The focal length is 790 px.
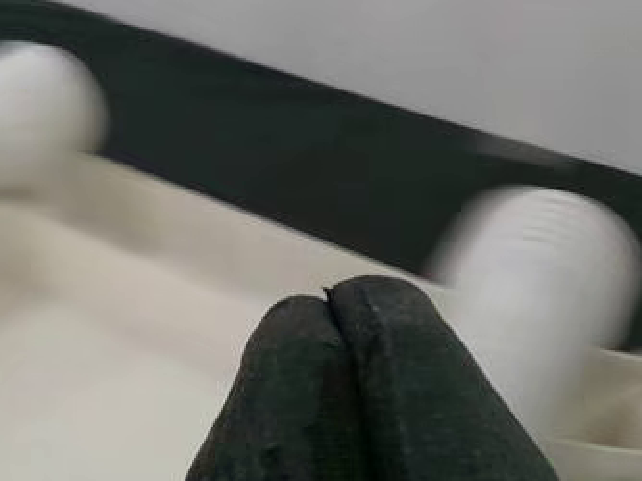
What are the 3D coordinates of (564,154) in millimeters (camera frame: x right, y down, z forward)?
(150, -53, 493)

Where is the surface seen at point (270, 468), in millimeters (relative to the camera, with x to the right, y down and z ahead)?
(-4, 18, 63)

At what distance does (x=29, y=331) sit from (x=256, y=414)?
23.4 centimetres

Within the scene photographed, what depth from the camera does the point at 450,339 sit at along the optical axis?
8.0cm

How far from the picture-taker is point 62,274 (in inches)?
11.88

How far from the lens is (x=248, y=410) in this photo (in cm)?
7.0

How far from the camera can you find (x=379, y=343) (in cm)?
7.6

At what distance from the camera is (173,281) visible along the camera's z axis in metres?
0.288

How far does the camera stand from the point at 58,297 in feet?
0.982

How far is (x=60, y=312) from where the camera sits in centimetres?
29.2

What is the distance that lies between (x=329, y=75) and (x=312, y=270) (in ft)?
0.974

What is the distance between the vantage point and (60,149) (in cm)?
33.4

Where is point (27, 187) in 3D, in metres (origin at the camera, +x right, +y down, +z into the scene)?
(-0.123, -0.022, 0.325)

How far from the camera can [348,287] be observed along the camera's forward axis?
91mm
